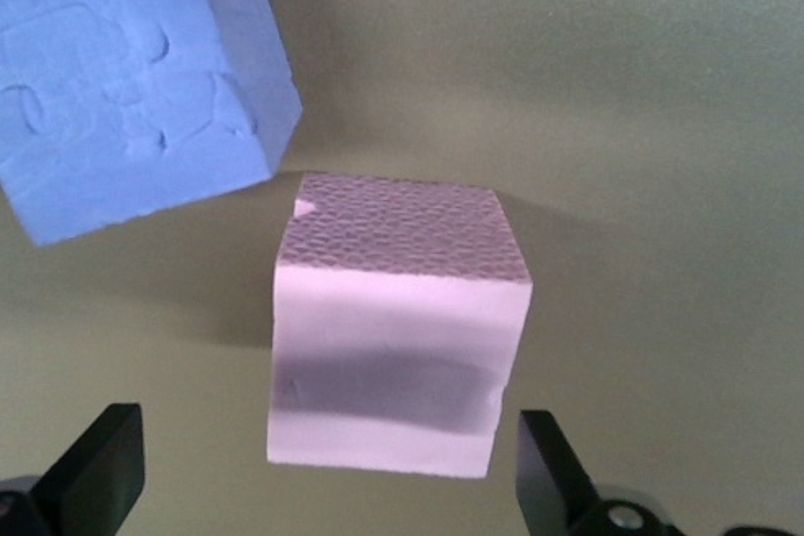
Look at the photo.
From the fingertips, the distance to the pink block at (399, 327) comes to 0.04m.
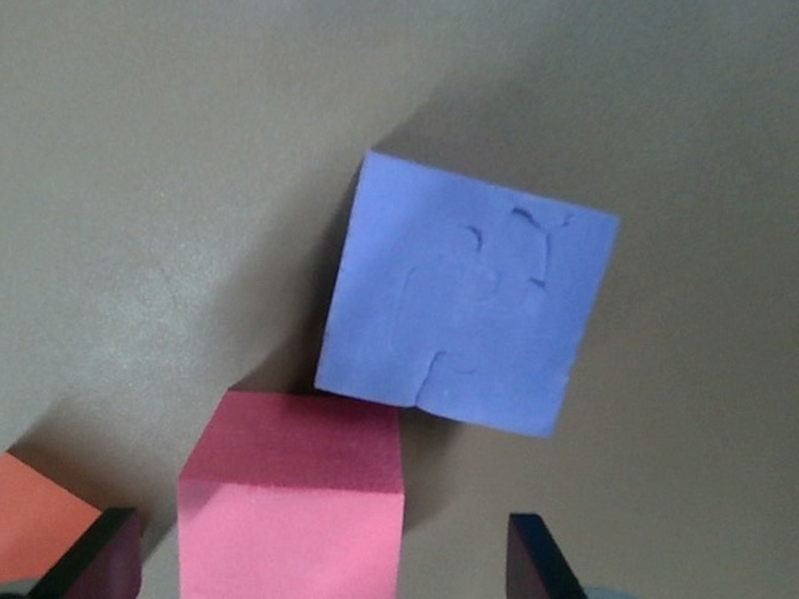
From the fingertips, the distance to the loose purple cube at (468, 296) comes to 0.08m.
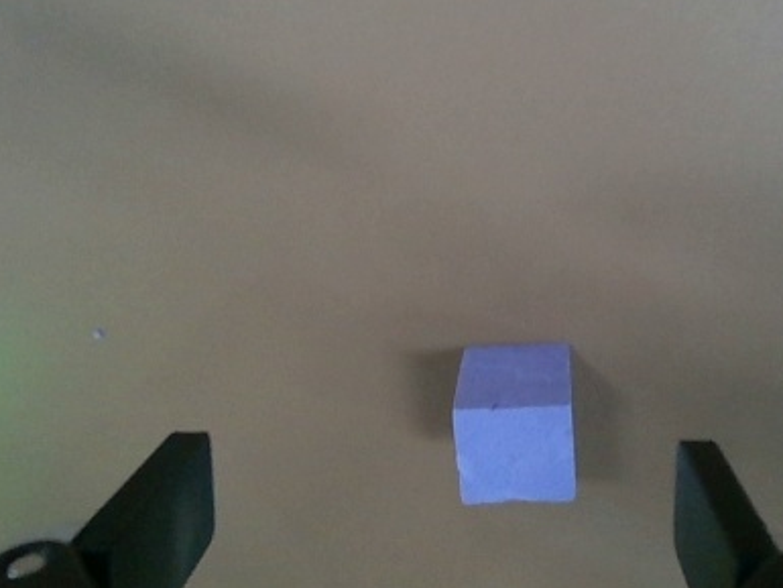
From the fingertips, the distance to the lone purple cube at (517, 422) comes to 0.23m.
